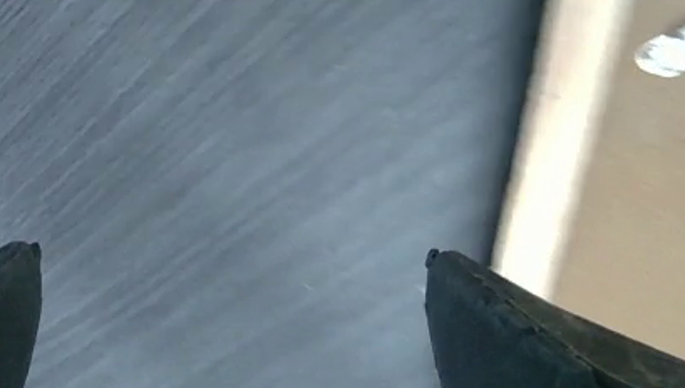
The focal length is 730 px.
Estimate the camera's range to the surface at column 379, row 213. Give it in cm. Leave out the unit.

22.0

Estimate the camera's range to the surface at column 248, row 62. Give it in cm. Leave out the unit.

20.1

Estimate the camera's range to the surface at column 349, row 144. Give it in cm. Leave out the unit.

21.0

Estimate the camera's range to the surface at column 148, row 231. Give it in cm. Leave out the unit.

23.0

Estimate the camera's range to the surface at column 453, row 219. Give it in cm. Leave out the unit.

21.9

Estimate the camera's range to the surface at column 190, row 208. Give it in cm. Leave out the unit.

22.5

